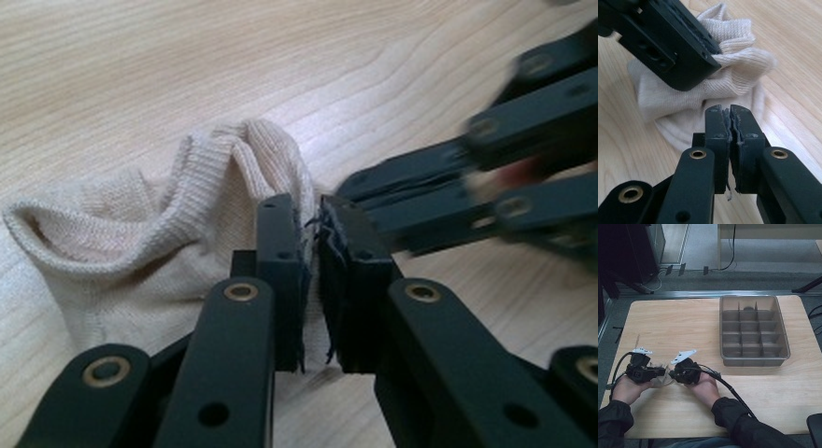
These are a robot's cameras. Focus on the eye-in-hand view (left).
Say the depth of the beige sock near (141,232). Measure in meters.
0.089 meters
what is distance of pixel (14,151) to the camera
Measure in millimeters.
123 millimeters
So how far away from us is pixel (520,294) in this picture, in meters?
0.174 meters
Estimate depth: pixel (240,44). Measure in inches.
6.4 inches
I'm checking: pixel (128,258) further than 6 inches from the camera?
no
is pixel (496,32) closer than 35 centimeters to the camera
yes
